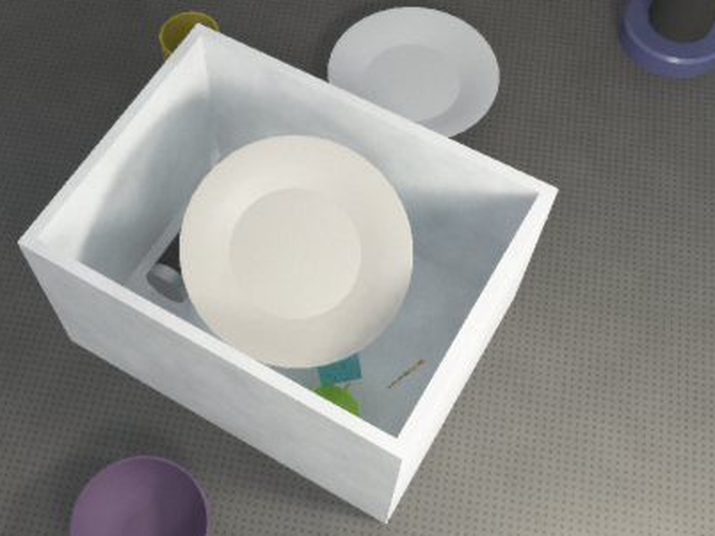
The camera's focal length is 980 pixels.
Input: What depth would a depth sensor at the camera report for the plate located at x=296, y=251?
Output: roughly 93.7 centimeters
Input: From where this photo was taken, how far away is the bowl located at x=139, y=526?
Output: roughly 97.4 centimeters
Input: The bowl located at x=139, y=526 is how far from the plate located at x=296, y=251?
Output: roughly 32.3 centimeters
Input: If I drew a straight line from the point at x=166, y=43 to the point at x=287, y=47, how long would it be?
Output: roughly 17.8 centimeters
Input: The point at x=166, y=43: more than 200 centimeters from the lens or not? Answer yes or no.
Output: no
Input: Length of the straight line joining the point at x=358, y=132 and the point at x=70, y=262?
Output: roughly 31.6 centimeters
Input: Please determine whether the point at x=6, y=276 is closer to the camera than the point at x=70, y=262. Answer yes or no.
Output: no
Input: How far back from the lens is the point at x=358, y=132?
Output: roughly 99.4 centimeters
